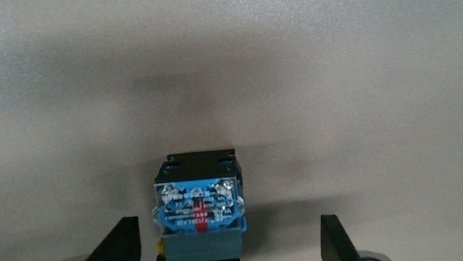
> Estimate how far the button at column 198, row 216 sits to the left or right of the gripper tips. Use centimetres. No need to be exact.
left by 1 centimetre
